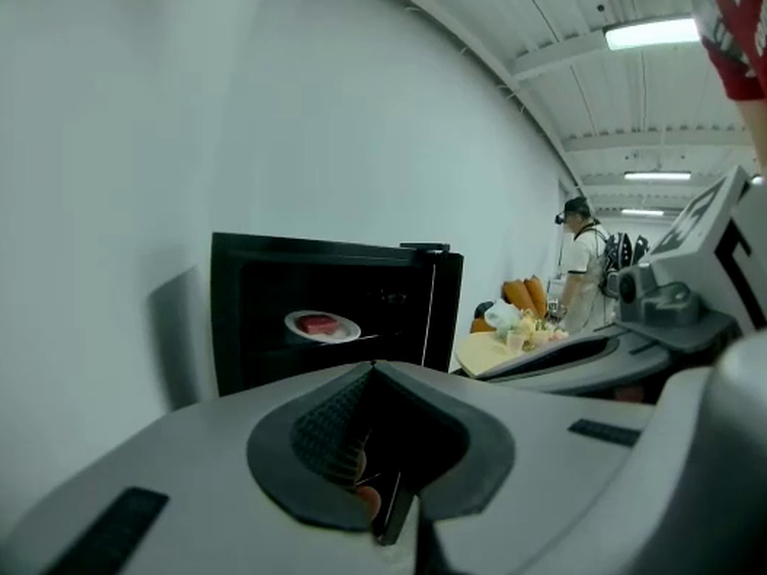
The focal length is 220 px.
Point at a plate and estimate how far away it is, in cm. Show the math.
Position in the image: (347, 331)
Edges: (283, 322), (360, 332)
Apparent size = √((360 − 283)² + (332 − 322)²) = 78 px
Physical size ≈ 13.8 cm
Distance from the camera = focal length × physical size / apparent size = 220 × 13.8 / 78 = 38.9 cm
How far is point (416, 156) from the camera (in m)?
1.185
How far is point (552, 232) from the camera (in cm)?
269.6
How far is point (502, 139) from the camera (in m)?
1.713
